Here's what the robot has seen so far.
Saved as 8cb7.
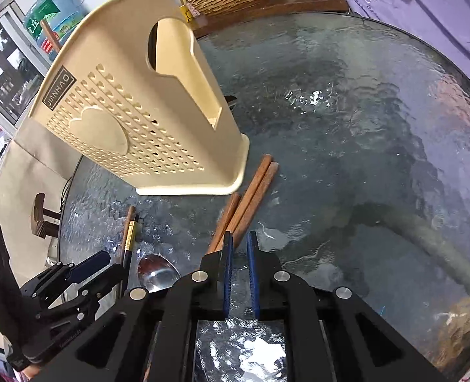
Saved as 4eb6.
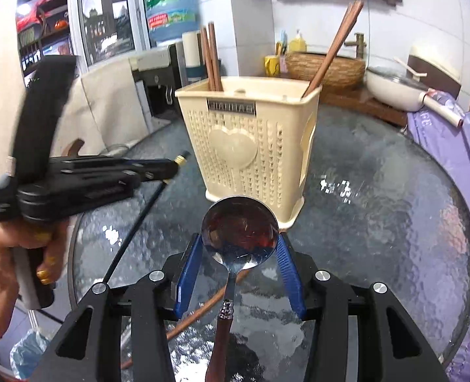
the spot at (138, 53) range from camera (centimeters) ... 84
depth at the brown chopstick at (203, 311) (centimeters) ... 17
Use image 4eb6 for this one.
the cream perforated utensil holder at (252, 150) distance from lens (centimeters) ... 19
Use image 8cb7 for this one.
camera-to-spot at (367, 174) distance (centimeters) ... 13
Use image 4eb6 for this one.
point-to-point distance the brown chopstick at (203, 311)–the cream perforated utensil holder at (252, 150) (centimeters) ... 16
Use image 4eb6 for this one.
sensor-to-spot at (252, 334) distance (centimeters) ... 15
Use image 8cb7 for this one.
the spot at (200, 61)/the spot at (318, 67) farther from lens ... spot at (318, 67)
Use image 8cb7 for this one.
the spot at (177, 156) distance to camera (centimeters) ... 13
